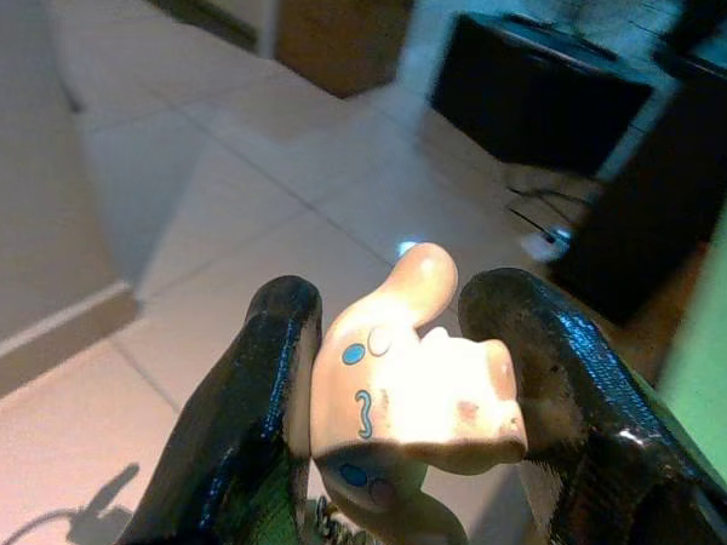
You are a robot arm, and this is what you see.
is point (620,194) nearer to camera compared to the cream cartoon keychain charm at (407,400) Nope.
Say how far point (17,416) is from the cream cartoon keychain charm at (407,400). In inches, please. 33.9
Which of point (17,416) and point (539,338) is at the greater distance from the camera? point (17,416)
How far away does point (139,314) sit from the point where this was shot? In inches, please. 34.1
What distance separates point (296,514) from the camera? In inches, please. 2.7
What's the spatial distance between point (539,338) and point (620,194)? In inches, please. 37.4
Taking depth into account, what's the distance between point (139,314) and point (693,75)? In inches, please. 39.9
